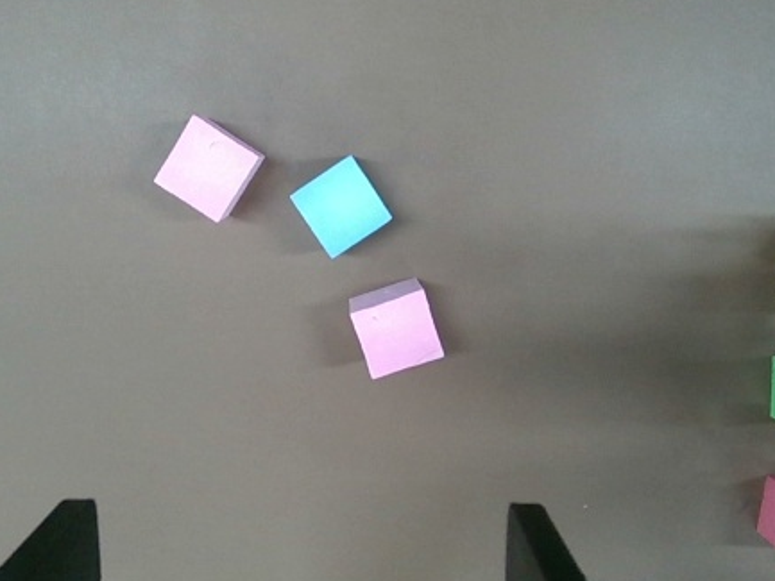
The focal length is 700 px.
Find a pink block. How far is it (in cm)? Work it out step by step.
Pixel: (394, 322)
Edges: (382, 287), (409, 367)
Apparent size = sqrt((409 - 382)**2 + (367 - 287)**2) = 84 px
True size ~ 7.2 cm
Distance from the camera = focal length * true size / apparent size = 700 * 7.2 / 84 = 60.0 cm
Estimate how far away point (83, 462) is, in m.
0.649
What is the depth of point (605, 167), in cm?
60.5
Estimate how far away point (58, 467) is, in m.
0.650
